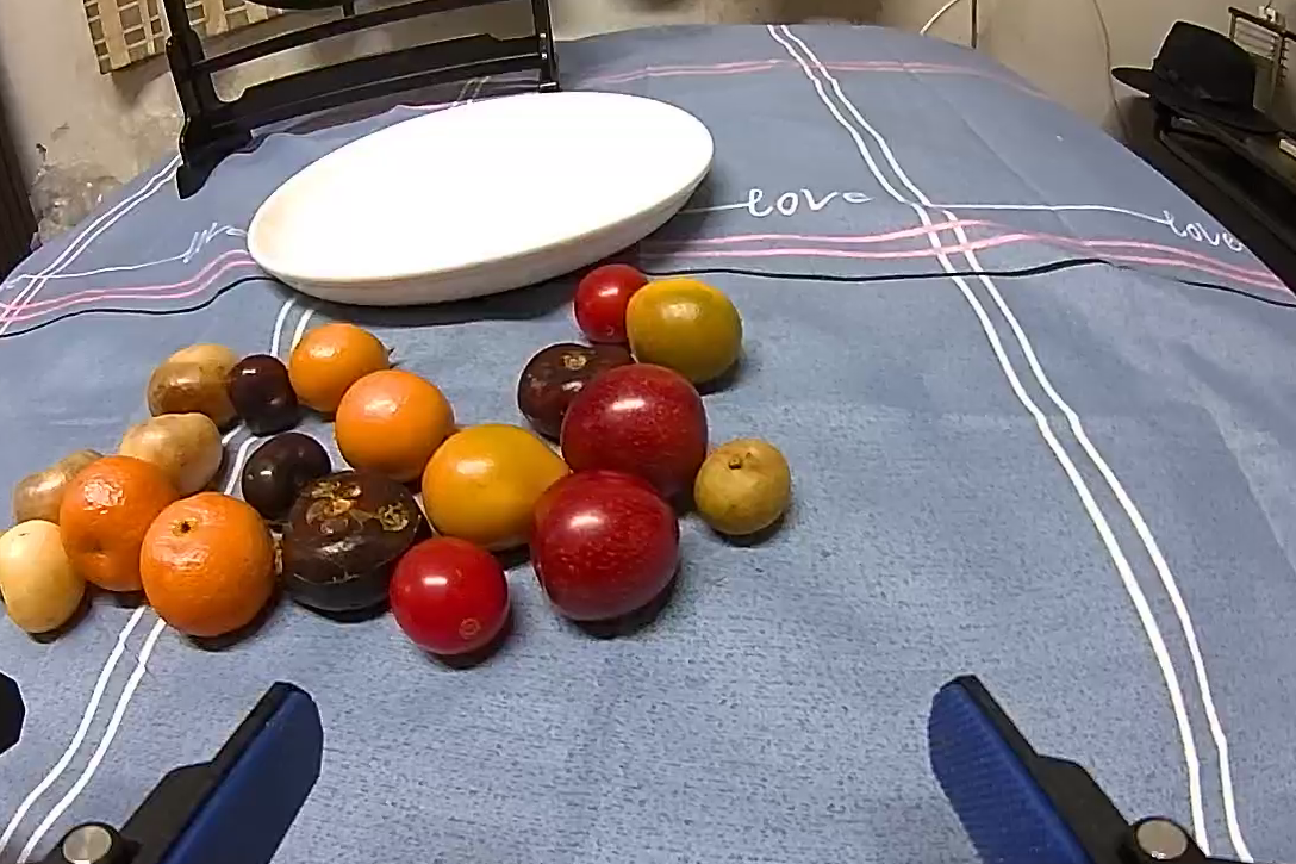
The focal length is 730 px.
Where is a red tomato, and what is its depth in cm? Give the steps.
Location: (448, 595)
Edges: (390, 595), (509, 595)
Apparent size = 509 - 390 = 119 px
Real size ≈ 3.0 cm
Depth = focal length · real size / apparent size = 730 · 3.0 / 119 = 18.4 cm
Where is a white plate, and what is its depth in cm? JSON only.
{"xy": [488, 197], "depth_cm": 39.2}
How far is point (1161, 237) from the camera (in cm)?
30.7
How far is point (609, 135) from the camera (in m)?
0.42
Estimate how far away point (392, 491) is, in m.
0.20
